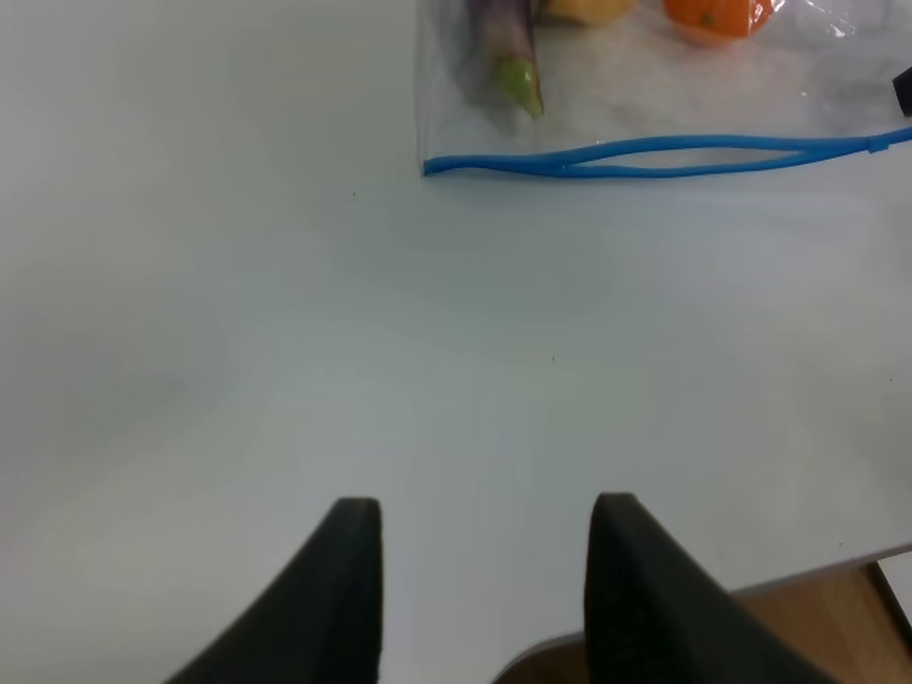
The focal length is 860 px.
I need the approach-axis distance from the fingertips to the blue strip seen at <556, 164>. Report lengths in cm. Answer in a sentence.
Counting only the direction the gripper points, the blue strip seen at <556, 164> is ahead of the jaw tips by 35.6 centimeters.

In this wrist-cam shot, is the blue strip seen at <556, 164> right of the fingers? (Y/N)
Y.

